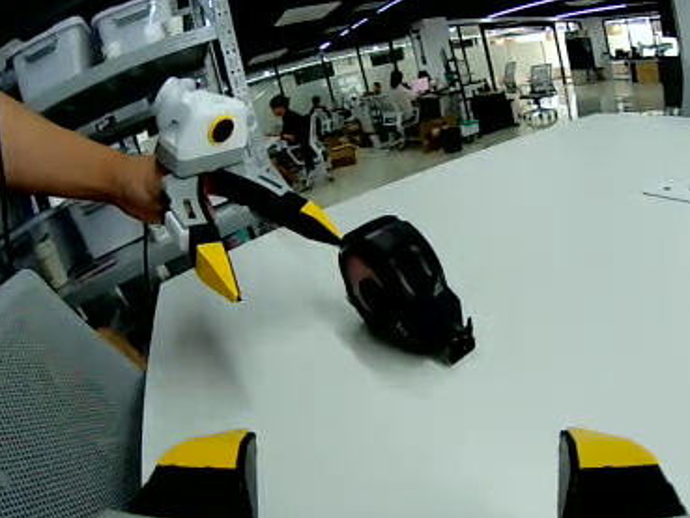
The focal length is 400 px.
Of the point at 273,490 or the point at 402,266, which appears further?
the point at 402,266

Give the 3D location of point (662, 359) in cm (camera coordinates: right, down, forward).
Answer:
(18.1, 6.2, 16.9)

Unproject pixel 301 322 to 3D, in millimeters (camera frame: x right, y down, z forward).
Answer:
(-40, 57, 356)

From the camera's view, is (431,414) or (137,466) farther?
(137,466)

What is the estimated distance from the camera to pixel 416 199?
59.0cm

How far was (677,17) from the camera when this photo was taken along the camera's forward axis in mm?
2739

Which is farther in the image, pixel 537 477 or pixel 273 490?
pixel 273 490

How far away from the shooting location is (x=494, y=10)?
447.8 cm

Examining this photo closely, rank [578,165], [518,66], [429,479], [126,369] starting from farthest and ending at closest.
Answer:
1. [518,66]
2. [578,165]
3. [126,369]
4. [429,479]

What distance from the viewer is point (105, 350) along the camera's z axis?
13.25 inches

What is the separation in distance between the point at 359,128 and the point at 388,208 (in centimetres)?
507.3

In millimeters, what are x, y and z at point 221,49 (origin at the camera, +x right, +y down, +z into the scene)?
(-360, -563, 944)

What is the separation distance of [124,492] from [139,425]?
0.293ft

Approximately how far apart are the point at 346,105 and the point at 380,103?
0.499m

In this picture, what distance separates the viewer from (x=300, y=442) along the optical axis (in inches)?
8.69

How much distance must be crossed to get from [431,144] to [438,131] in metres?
0.188

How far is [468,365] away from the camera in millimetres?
237

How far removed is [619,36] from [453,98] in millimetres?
2786

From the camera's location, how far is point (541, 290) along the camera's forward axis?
0.919 feet

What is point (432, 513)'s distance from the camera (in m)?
0.152

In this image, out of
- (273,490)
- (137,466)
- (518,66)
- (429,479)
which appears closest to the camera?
(429,479)

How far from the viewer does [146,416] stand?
285 mm

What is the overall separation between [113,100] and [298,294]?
1.234 m
